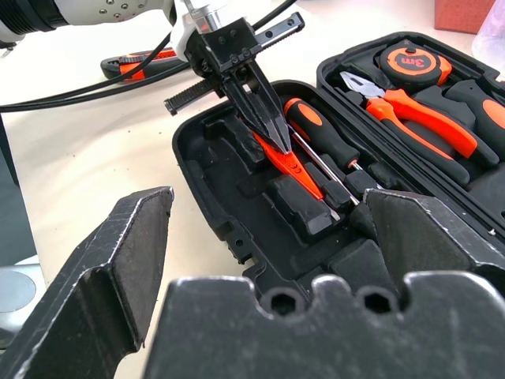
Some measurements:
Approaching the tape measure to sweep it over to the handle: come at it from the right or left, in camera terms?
Right.

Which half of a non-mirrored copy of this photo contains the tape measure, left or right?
Right.

